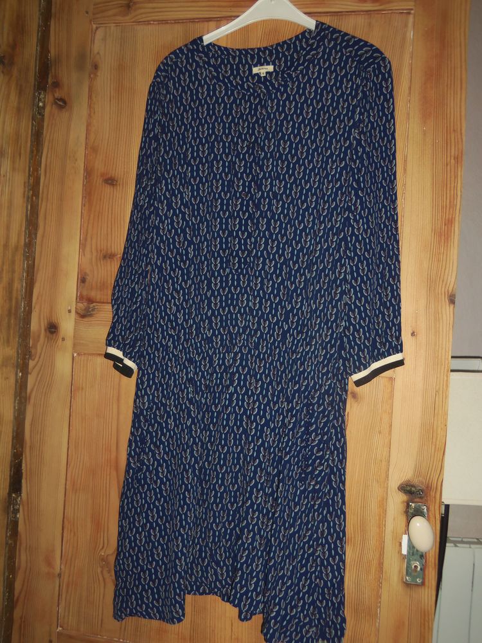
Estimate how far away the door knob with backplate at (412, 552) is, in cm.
89.9
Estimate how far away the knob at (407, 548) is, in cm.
89.9
